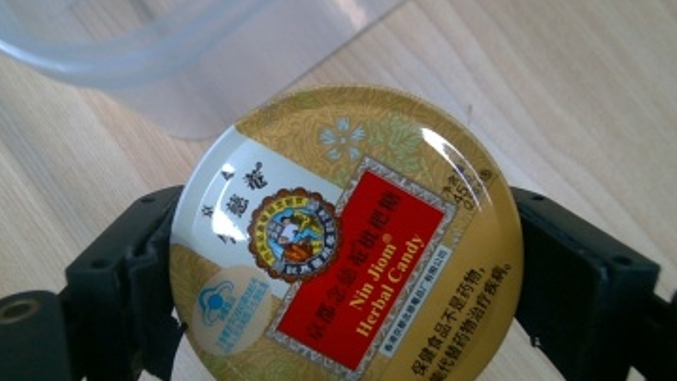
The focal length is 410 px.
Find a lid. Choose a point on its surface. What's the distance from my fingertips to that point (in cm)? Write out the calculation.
Where the fingertips would meet: pixel (333, 203), depth ≈ 11.2 cm
Lid: pixel (347, 259), depth ≈ 7.3 cm
Forward = object depth - fingertip depth = 7.3 - 11.2 = -3.9 cm
Right of the fingertips ≈ -0.1 cm
Down from the fingertips ≈ 0.8 cm
Straight-line distance = √(forward² + right² + down²) = √((-3.9)² + (-0.1)² + 0.8²) = 4.0 cm
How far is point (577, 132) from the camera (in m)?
0.19
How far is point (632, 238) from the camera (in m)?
0.18
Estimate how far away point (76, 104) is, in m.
0.19
